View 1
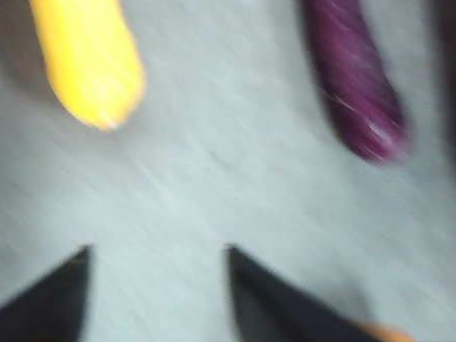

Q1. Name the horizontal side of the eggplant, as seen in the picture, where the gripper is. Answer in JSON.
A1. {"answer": "left"}

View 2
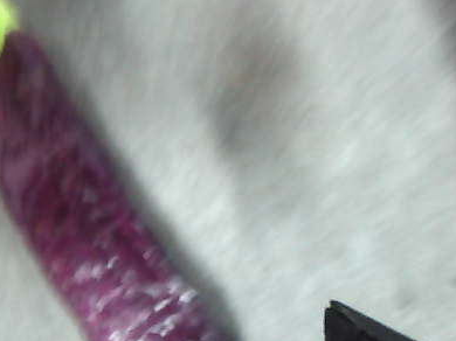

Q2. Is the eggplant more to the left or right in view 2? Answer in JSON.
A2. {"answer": "left"}

